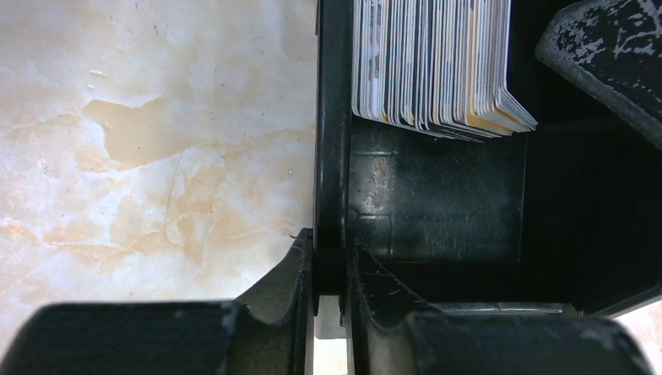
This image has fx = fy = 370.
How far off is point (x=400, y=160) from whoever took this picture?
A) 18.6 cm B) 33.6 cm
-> A)
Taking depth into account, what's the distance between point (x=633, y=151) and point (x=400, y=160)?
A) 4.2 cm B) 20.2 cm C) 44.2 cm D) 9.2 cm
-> D)
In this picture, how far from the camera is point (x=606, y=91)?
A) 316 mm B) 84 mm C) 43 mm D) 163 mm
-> B)
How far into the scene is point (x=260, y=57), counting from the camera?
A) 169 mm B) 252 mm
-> A)
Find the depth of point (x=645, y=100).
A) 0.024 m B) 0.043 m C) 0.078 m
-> C)
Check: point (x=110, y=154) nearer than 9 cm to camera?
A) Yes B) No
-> B)
